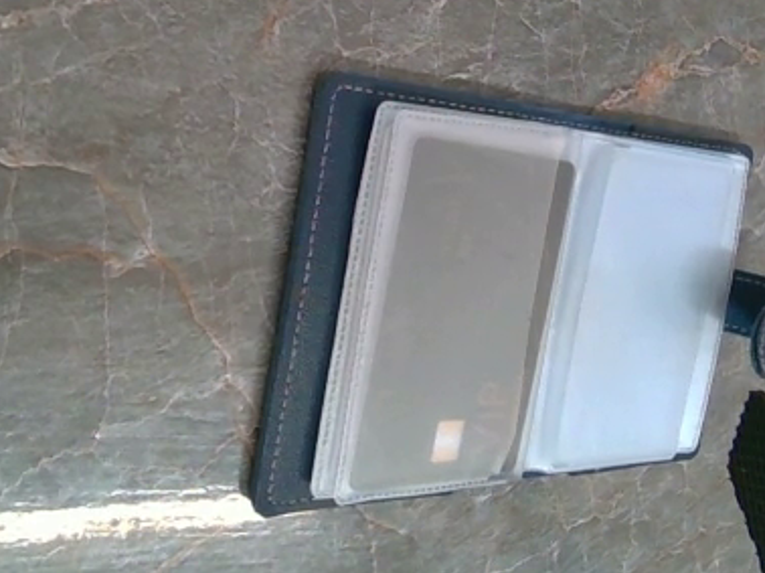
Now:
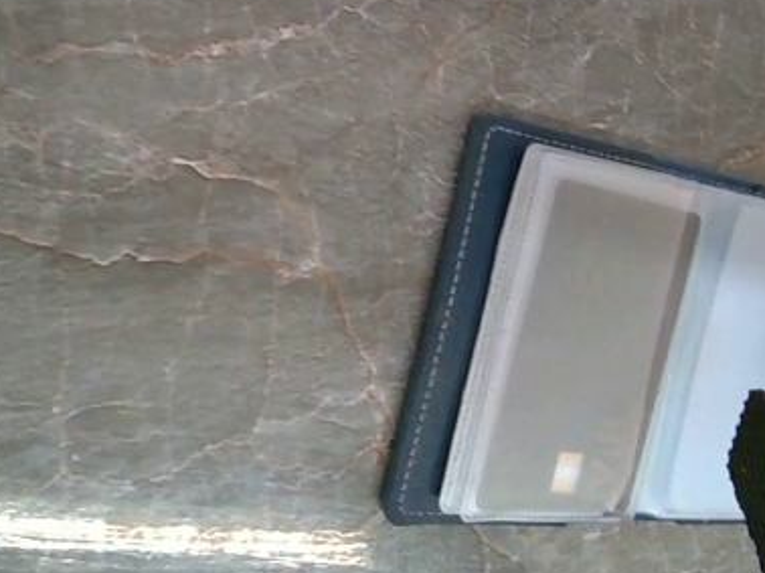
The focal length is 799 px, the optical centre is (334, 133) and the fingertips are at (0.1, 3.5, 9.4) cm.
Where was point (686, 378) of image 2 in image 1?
[569, 330]
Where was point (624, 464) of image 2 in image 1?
[508, 425]
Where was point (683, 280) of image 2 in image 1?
[559, 231]
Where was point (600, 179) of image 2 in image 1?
[462, 134]
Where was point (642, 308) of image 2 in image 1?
[517, 265]
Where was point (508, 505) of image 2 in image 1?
[386, 482]
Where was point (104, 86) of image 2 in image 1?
out of view
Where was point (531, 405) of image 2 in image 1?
[403, 378]
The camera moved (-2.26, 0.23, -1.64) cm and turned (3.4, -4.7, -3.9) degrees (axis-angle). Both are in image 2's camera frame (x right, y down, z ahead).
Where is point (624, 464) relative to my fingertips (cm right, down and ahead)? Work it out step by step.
Same point in image 1: (508, 425)
Lens distortion: small
With the camera's turn undone = (508, 425) rotated by (-3.4, 4.7, 3.9) degrees = (560, 501)
Parallax in x = 560 − 624 = -64 px
Pixels from centre = 560 − 334 = 226 px
Depth = (focal length × move right − pixels from centre × move ahead) / parallax = (799 × (-2.26) − 226 × (-1.64)) / (-64) = (-1805.74 − (-370.64)) / (-64) = -1435.1 / (-64) = 22.4 cm
Right of the camera ≈ 8.3 cm
Down from the camera ≈ 9.4 cm
Offset = (right, down, depth) − fingertips = (8.3, 9.4, 22.4) − (0.1, 3.5, 9.4) = (8.2, 5.9, 13.0) cm
Would closing now pinch that exact spot? no
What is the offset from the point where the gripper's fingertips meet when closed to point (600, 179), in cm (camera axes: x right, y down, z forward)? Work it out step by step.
Same point in image 1: (462, 134)
Lens distortion: small
With the camera's turn undone = (462, 134) rotated by (-3.4, 4.7, 3.9) degrees = (529, 193)
Parallax in x = 529 − 600 = -71 px
Pixels from centre = 529 − 334 = 195 px
Depth = (focal length × move right − pixels from centre × move ahead) / parallax = (799 × (-2.26) − 195 × (-1.64)) / (-71) = (-1805.74 − (-319.8)) / (-71) = -1485.94 / (-71) = 20.9 cm
Right of the camera = (x − centre x) × depth / focal length = (600 − 334) × 20.9 / 799 = 7.0 cm
Down from the camera = (y − centre y) × depth / focal length = (179 − 133) × 20.9 / 799 = 1.2 cm
Offset = (right, down, depth) − fingertips = (7.0, 1.2, 20.9) − (0.1, 3.5, 9.4) = (6.9, -2.3, 11.5) cm
Would closing now pinch that exact spot? no
